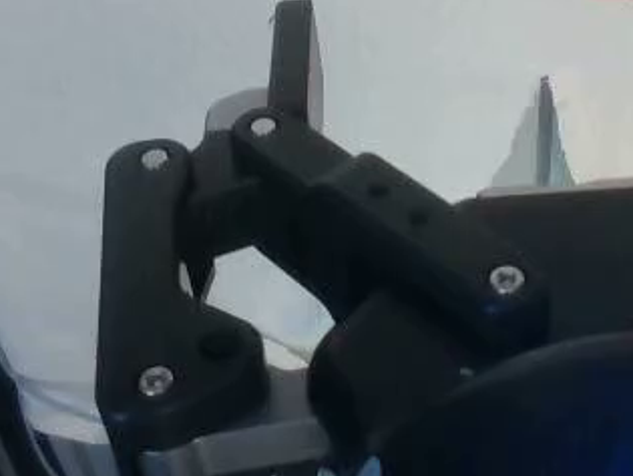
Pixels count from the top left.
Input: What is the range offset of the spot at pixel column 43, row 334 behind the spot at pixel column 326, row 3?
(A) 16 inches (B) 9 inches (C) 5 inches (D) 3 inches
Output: B
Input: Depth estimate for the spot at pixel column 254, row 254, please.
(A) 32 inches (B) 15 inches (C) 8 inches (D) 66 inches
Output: A
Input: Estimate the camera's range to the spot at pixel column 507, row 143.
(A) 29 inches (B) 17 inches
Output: A
